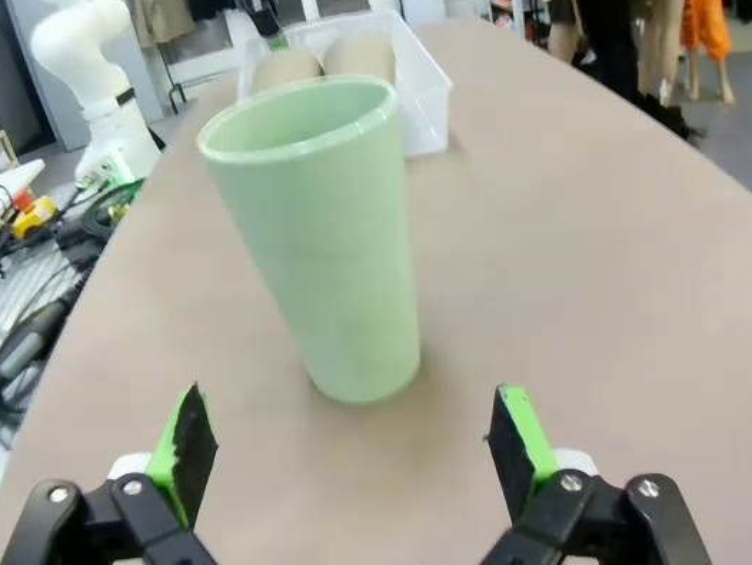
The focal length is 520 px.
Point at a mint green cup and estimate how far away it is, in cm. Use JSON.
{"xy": [319, 238], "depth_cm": 20.4}
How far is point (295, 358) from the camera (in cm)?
31.6
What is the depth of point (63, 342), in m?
0.374
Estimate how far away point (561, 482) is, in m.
0.084
